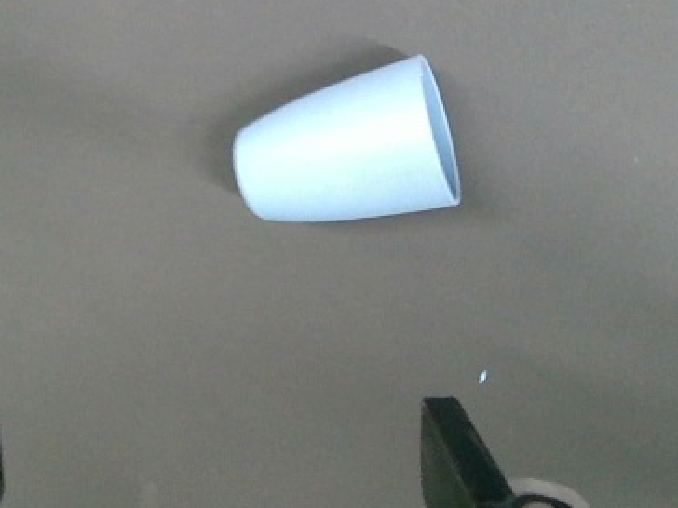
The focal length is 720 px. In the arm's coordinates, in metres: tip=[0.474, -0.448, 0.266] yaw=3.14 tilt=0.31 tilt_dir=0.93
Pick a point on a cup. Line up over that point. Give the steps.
Cup: at (358, 147)
Spot straight below the gripper: (315, 159)
Error right in the image ≈ 0.021 m
Error up in the image ≈ 0.008 m
Image right, in the arm's axes = (cos(yaw), sin(yaw)) = (cos(3.14), sin(3.14)) = (-1.000, 0.002)
Image up, in the arm's axes = (-sin(yaw), cos(yaw)) = (-0.002, -1.000)
Move = error right * image right + error up * image up = 0.021 * (-1.000, 0.002) + 0.008 * (-0.002, -1.000) = (-0.021, -0.008) m
New position = tip + move = (0.474, -0.448) + (-0.021, -0.008) = (0.453, -0.456) m
Distance to move = sqrt((-0.021)^2 + (-0.008)^2) = 0.022 m
Lined up before the move (within 0.02 m)? 0.022 >= 0.02, so no
